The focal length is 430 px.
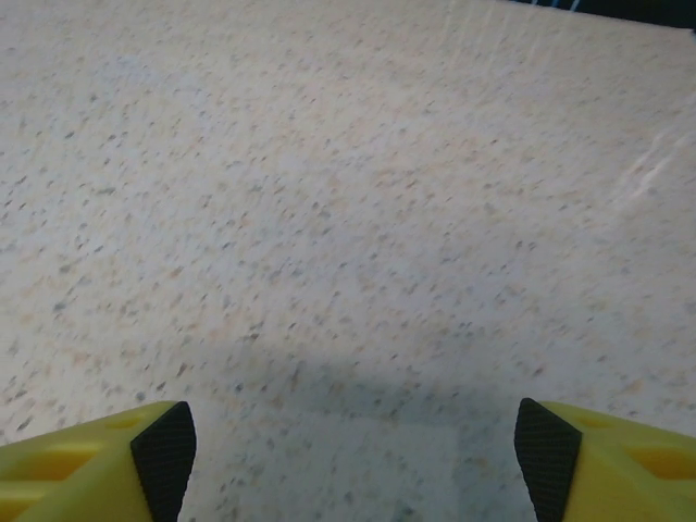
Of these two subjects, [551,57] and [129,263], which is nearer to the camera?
[129,263]

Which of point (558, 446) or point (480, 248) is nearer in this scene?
point (558, 446)

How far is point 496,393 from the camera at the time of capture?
0.526 feet

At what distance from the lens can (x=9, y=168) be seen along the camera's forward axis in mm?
197

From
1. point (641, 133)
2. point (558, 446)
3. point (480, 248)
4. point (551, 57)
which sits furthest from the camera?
point (551, 57)

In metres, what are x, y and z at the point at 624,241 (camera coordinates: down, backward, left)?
(-0.012, -0.215, -0.140)

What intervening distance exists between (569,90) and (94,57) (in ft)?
1.017

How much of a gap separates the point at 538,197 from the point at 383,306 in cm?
11.4

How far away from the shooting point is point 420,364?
0.164m

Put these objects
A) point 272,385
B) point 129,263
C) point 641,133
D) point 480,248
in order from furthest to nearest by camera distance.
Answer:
point 641,133
point 480,248
point 129,263
point 272,385

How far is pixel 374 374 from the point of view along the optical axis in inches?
6.27

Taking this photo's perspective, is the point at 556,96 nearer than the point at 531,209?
No

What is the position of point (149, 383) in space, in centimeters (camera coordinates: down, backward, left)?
(4.1, -14.8, 7.0)

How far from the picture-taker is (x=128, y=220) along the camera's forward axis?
0.615ft

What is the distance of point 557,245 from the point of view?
20.8cm

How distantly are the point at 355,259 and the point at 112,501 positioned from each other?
0.443 feet

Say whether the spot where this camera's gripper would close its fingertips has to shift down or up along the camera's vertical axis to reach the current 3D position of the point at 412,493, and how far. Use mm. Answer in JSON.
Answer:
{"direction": "down", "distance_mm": 39}

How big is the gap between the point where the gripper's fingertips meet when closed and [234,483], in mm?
64

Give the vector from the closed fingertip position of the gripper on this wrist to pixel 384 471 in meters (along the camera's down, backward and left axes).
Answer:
(0.033, -0.047, -0.010)

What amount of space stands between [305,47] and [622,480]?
0.297 meters

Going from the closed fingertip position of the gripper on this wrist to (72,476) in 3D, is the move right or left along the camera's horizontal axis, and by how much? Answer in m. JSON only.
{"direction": "left", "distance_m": 0.041}

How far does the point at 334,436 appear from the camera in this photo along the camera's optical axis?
0.145 metres

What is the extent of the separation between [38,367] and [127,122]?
13.6 centimetres

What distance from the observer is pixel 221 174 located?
21.0 centimetres

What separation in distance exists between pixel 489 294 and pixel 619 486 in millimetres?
129

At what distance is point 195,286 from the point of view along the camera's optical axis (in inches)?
6.77

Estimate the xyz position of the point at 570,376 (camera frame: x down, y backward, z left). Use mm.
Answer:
(44, -168, -88)
